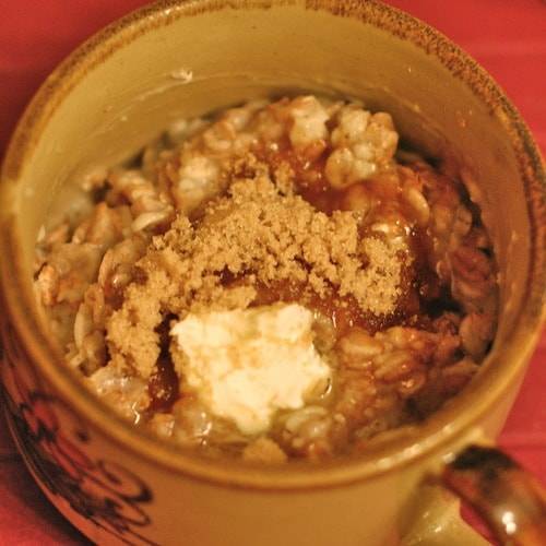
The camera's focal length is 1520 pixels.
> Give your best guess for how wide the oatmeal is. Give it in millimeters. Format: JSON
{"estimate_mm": 85}
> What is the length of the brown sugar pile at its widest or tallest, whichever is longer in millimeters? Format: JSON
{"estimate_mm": 56}
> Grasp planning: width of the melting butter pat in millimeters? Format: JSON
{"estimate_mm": 26}
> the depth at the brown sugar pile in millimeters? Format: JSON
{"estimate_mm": 287}
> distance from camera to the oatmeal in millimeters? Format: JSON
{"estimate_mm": 285}
